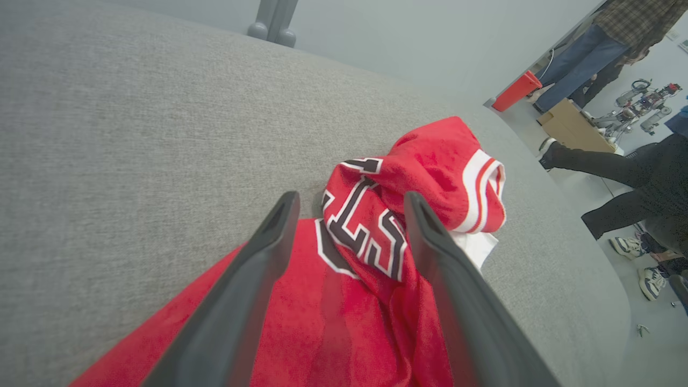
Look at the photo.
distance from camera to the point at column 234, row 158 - 0.167m.
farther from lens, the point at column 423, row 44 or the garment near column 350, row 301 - The point at column 423, row 44.
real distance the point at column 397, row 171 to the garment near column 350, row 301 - 0.075m.
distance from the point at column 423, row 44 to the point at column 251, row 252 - 0.833m.
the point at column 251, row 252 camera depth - 0.075m.
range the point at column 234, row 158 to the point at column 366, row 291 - 0.114m.
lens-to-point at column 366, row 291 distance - 0.141m.
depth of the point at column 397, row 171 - 0.151m.
